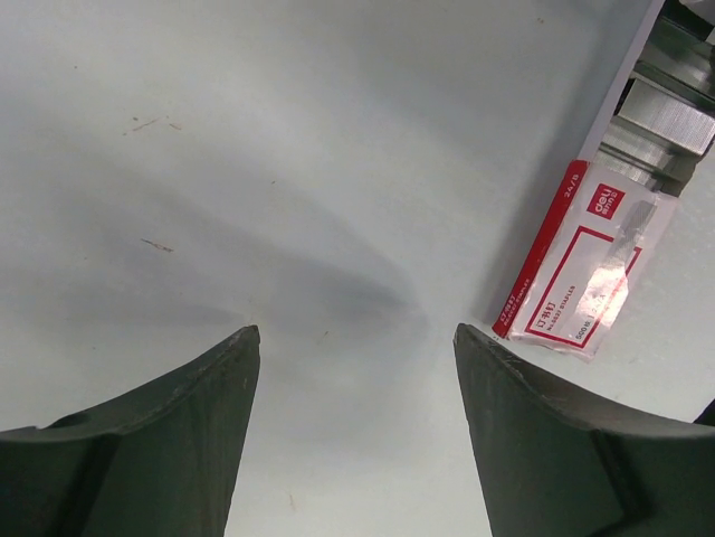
Operator: What is the distance between the camera and point (546, 205)?
Robot: Depth: 0.151m.
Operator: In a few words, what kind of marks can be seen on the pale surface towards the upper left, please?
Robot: Small brownish scratches or specks
Operator: Quick one: depth of point (263, 305)?
Robot: The camera is 0.150m from point (263, 305).
Operator: Tell me the distance from the viewpoint to point (600, 295).
Robot: Looks like 0.154m.
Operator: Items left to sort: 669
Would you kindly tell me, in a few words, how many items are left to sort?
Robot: 669 items
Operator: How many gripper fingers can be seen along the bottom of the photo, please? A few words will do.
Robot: Two gripper fingers
Operator: Given point (76, 134) and the box at (581, 269), return the one farther from the camera.
Robot: My answer is the box at (581, 269).
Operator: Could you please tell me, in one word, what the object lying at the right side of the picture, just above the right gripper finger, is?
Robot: Box
